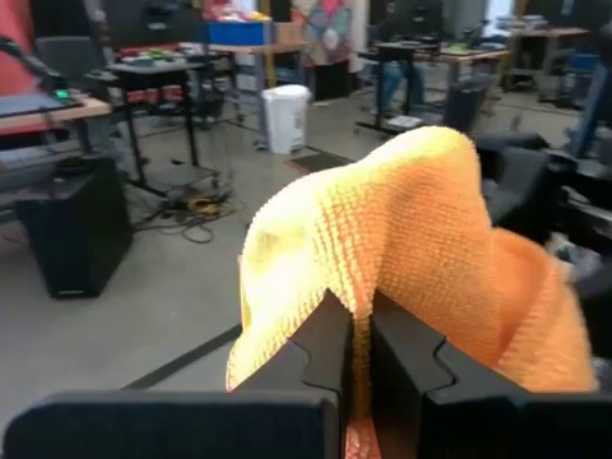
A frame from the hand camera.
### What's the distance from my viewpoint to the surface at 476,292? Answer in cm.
10.8 cm

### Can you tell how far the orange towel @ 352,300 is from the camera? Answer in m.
0.092 m

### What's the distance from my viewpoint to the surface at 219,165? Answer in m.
3.649 m

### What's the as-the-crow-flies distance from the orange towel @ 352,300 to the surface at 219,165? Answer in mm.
3683 mm

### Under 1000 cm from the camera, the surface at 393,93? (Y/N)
Y

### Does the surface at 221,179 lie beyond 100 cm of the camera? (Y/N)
Y

